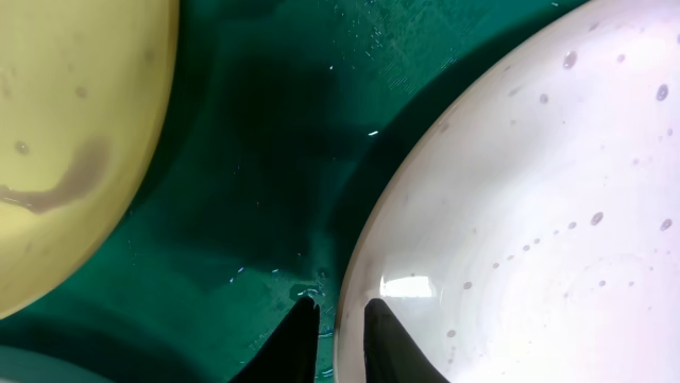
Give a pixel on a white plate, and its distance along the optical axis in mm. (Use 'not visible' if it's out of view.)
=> (531, 214), 97mm
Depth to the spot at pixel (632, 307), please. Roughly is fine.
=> 112mm
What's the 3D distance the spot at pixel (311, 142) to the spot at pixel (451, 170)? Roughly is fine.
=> 38mm
